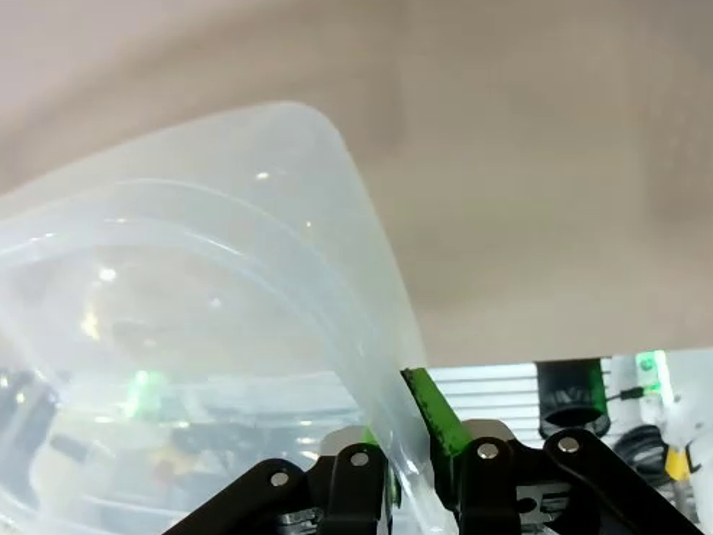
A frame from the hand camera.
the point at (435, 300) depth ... 36.3 centimetres
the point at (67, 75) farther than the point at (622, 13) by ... 7.7 centimetres
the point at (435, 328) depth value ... 37.9 centimetres
